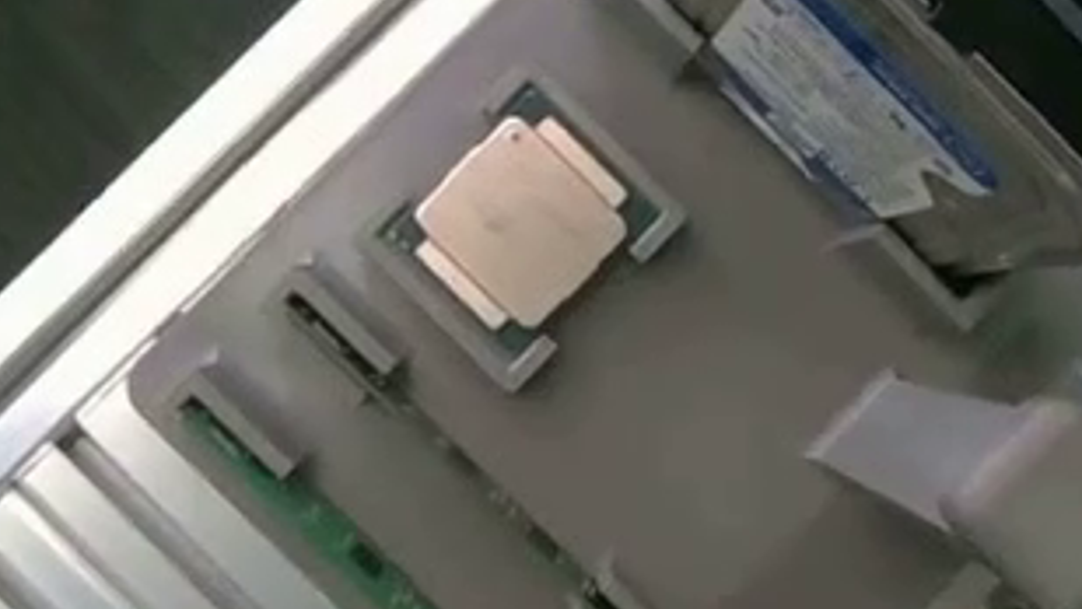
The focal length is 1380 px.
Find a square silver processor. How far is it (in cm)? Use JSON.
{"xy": [523, 222], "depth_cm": 34.9}
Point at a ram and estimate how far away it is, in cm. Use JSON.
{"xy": [369, 561], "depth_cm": 35.2}
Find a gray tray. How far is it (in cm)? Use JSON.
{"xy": [754, 418], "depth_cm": 36.6}
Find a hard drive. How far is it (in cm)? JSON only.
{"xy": [877, 96], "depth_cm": 26.5}
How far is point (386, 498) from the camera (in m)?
0.363
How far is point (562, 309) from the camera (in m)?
0.362
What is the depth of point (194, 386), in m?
0.338
